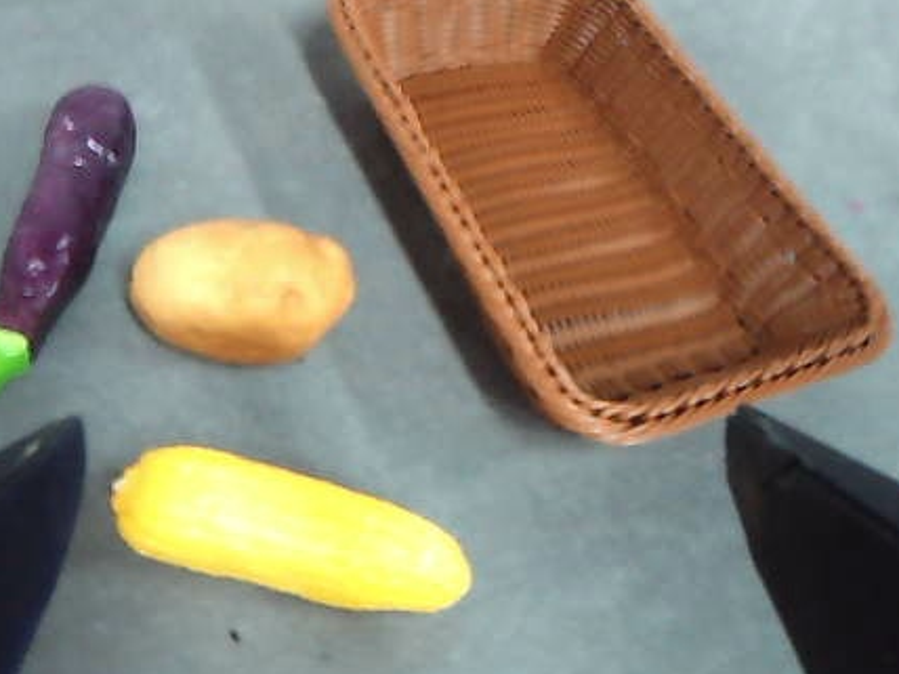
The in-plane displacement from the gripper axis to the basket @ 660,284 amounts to 13.5 centimetres to the right and 12.5 centimetres down.
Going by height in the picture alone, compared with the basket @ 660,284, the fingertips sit lower.
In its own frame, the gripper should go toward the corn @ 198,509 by 7.4 centimetres to the left and 13.2 centimetres down.
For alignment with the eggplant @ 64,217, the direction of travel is left.
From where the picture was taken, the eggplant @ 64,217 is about 40.7 centimetres away.
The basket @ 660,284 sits 40.2 centimetres from the gripper's fingertips.
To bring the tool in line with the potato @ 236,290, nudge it left.
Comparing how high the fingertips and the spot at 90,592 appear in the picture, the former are higher.
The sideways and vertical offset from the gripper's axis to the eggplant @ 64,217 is 14.7 centimetres to the left and 5.8 centimetres down.
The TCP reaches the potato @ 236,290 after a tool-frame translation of 6.9 centimetres to the left, 7.8 centimetres down and 23.7 centimetres forward.
